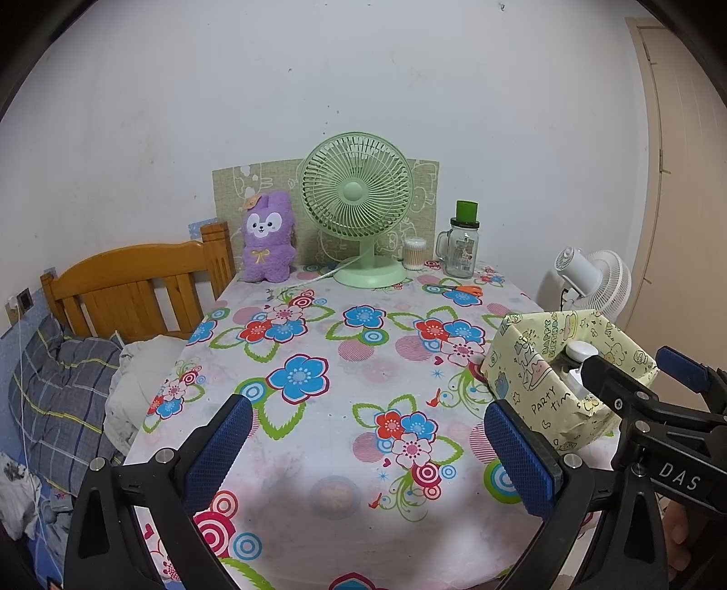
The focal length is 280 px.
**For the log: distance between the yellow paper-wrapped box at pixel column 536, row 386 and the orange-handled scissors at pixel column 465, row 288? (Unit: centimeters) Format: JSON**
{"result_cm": 39.8}

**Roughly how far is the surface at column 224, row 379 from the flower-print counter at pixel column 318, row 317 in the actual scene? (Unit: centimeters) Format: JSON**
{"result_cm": 20.3}

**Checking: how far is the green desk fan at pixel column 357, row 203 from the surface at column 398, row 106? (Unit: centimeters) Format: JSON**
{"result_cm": 35.1}

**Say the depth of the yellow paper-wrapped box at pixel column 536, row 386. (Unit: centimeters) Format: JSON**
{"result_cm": 22.9}

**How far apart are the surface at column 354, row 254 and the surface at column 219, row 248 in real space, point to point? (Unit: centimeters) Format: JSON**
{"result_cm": 36.5}

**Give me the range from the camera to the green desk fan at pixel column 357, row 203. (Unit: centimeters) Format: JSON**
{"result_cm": 47.4}

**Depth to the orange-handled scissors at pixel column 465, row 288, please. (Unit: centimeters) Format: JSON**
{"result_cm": 60.0}

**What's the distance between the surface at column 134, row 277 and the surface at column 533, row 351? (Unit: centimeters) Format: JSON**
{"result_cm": 96.9}

